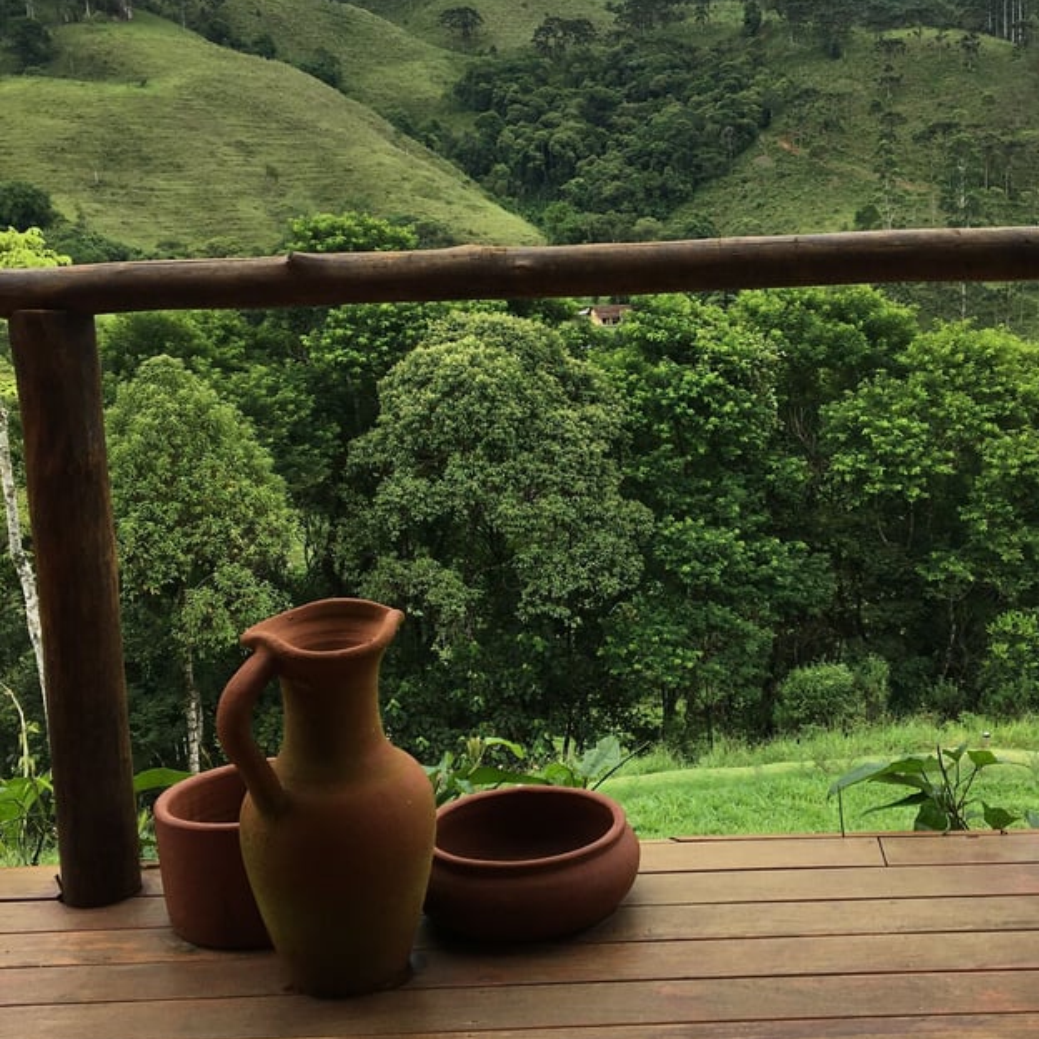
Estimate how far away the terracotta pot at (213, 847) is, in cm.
151.7
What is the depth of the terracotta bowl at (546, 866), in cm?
151.0
